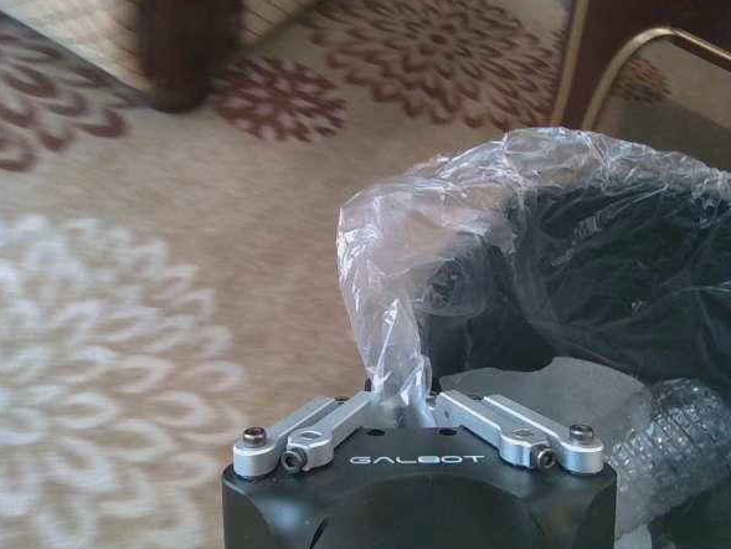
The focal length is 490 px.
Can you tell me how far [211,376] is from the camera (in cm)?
50.6

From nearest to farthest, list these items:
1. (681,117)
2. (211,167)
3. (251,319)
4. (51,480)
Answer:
(51,480)
(251,319)
(211,167)
(681,117)

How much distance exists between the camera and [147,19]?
569mm

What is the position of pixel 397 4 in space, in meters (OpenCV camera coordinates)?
(0.072, -0.596, 1.072)

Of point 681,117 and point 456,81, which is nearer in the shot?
point 456,81

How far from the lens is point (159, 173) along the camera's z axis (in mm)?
646

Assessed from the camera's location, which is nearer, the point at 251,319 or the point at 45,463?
the point at 45,463

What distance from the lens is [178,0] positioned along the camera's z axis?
0.571 meters

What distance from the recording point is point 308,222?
0.656 metres

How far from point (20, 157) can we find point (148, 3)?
24.9 centimetres

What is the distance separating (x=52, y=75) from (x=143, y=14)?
237 mm

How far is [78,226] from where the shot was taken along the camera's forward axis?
0.572 m

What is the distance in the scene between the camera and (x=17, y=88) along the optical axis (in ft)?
2.203

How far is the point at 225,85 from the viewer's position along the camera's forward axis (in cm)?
77.8

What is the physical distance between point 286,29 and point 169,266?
569mm

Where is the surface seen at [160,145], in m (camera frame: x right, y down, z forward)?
(-0.280, -0.176, 0.674)

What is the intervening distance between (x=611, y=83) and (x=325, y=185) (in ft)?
1.272

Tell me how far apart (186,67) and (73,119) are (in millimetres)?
171

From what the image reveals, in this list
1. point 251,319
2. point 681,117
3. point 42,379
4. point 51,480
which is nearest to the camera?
point 51,480

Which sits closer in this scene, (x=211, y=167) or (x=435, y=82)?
(x=211, y=167)

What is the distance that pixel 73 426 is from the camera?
45.0 centimetres

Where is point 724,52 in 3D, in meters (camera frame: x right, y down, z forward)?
(0.378, -0.234, 0.503)

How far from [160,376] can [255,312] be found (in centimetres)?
12.0
